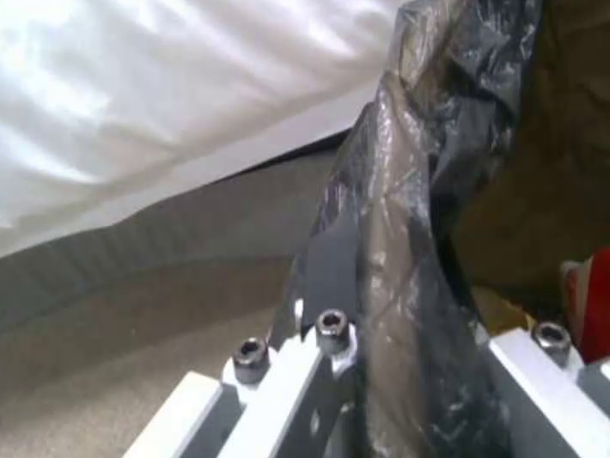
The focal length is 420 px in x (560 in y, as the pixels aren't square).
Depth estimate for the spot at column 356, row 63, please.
382mm
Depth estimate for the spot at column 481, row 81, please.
132mm
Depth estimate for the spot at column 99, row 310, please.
745mm
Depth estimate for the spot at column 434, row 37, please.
130mm
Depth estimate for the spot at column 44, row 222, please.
445mm
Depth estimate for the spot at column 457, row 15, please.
128mm
